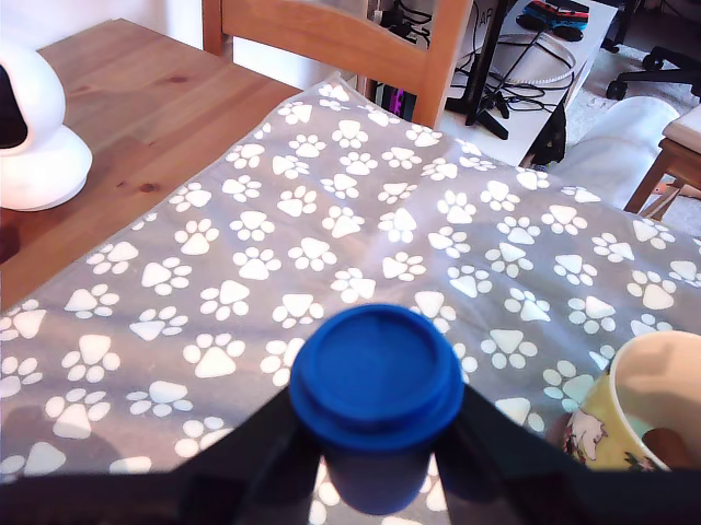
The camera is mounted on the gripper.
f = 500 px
Is it point (458, 319) or point (167, 195) that's closer to the camera? point (458, 319)
What's the as-the-crow-flies distance from point (238, 220) to point (167, 195)? I need it in millimeters. Just the number. 73
What depth does the camera see point (555, 118) at? I need it in millimeters. Just the number. 1296
